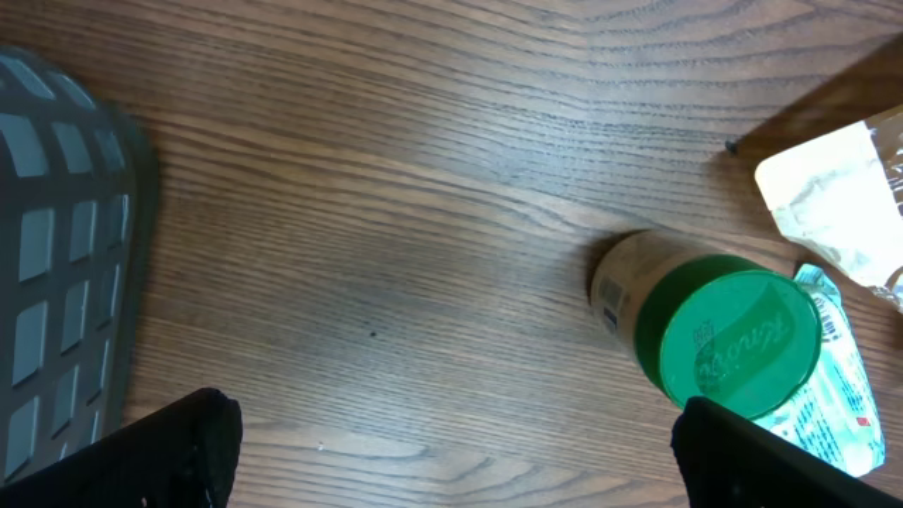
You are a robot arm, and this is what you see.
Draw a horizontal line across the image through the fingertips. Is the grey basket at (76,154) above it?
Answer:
Yes.
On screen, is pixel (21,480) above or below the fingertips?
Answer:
Below.
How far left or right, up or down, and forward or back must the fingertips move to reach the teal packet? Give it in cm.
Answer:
Right by 20.5 centimeters, down by 11.7 centimeters, forward by 11.4 centimeters.
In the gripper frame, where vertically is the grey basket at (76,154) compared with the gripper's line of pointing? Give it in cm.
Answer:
Up by 3.4 centimeters.
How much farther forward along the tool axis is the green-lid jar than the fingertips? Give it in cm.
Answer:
About 7.6 centimeters.
